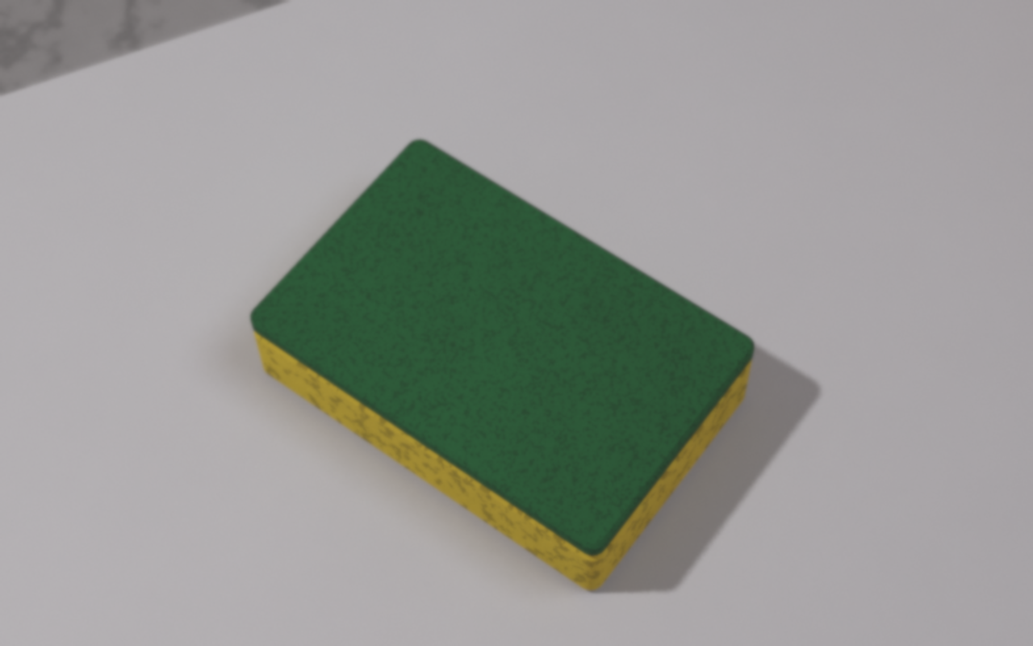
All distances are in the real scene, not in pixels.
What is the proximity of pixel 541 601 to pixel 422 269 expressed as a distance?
0.299ft

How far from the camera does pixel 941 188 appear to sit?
0.527 meters

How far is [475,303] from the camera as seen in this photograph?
47.6 centimetres

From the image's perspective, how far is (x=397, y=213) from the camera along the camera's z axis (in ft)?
1.608

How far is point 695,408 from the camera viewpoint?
1.508 feet

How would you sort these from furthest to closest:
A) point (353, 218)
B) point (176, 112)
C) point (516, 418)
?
point (176, 112) → point (353, 218) → point (516, 418)

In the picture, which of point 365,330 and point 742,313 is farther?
point 742,313

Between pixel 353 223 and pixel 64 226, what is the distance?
92mm

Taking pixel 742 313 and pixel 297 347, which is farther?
pixel 742 313

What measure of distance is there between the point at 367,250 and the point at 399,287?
0.56 inches

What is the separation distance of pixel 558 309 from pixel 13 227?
164 millimetres

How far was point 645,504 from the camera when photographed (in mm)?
457

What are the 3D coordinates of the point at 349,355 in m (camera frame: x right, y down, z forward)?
(-0.042, 0.008, 0.468)

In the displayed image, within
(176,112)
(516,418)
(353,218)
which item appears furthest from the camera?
(176,112)

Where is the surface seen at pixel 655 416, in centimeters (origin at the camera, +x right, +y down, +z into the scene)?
(3.5, 2.3, 45.9)

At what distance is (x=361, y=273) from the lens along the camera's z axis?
48.1 cm

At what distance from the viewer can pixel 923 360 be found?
0.499 metres

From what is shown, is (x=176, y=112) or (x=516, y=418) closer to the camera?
(x=516, y=418)

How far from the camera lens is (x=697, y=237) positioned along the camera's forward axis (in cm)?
52.0

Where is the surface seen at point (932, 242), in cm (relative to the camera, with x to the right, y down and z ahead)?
(11.7, -2.3, 51.8)

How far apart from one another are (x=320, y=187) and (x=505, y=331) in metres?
0.089

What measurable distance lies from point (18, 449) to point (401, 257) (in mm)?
114

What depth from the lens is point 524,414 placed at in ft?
1.507
